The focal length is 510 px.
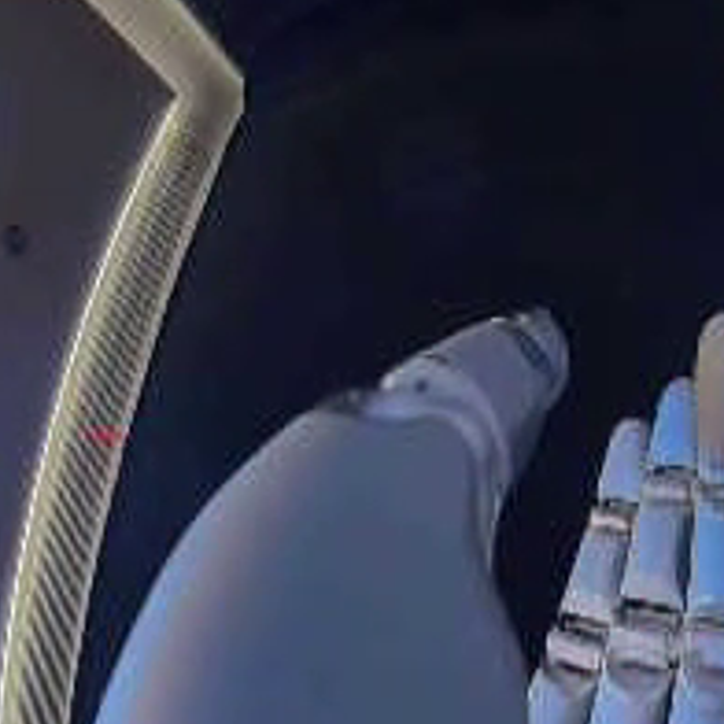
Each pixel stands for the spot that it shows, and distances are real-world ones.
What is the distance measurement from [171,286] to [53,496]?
0.541 meters

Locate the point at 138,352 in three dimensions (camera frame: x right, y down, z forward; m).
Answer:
(-0.568, -0.040, 1.244)

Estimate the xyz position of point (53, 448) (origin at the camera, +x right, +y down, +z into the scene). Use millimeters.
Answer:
(-710, 117, 1049)

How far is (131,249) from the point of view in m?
1.299

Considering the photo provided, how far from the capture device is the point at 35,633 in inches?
35.94

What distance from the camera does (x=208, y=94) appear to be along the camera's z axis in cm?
157.2

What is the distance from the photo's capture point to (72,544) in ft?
3.338

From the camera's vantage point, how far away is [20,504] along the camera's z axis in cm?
99.5

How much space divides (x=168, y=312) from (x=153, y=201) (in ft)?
0.910

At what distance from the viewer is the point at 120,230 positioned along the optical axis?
128.8 cm

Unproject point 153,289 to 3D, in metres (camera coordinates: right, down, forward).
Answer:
(-0.554, -0.170, 1.314)

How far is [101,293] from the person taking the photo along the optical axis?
121.8cm

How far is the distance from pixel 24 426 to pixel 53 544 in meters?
0.231

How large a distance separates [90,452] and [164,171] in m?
0.675

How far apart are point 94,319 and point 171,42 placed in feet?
2.510

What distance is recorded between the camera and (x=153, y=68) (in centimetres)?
143.9

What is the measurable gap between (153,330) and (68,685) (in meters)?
0.712

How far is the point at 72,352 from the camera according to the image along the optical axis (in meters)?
1.159
